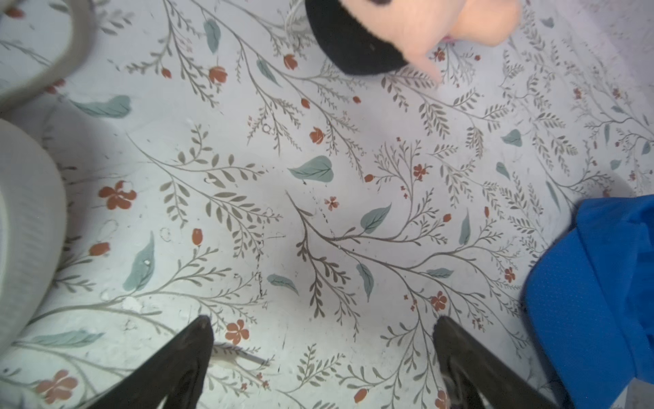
Of the two, point column 520, row 32 and point column 457, row 171, which one is farther back? Tell me briefly. Point column 520, row 32, by depth.
More than 13 centimeters between the camera and point column 579, row 182? Yes.
Determine whether point column 455, row 29 or point column 215, row 297 is closer to the camera. Answer in a sentence. It's point column 215, row 297.
